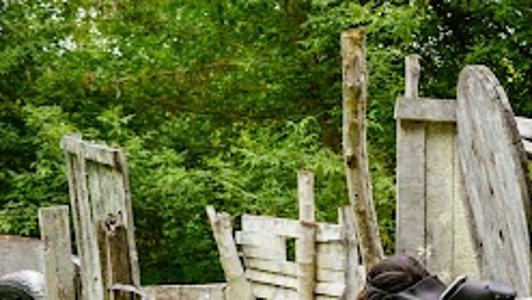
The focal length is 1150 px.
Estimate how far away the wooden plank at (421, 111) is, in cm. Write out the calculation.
Edge pixels: (394, 108), (456, 112)
Actual size ~ 36.9 cm
Size in pixels = sqrt((456 - 394)**2 + (112 - 108)**2) = 62 px
Depth = focal length * actual size / size in pixels = 1150 * 36.9 / 62 = 684.4 cm
